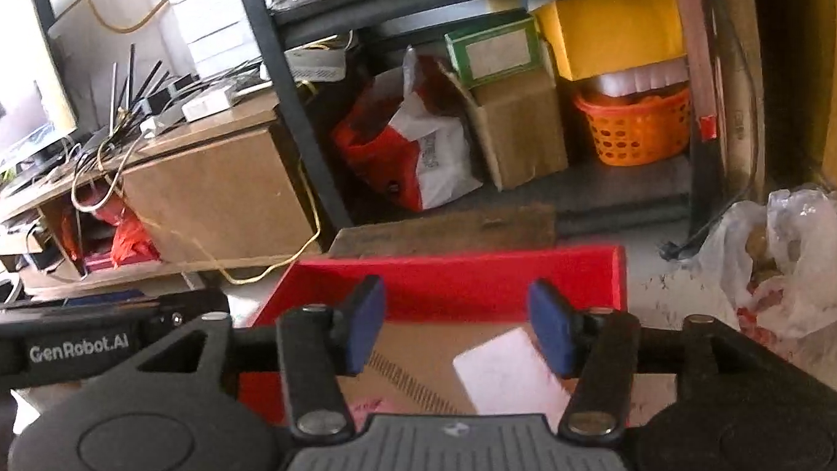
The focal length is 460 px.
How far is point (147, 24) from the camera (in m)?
0.940
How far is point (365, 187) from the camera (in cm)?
77.5
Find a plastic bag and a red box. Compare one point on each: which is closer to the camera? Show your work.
Plastic bag: at (396, 137), depth: about 67.4 cm
Red box: at (484, 287), depth: about 34.9 cm
Comparison: 34.9 < 67.4
Closer: red box
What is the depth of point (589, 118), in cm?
71.2
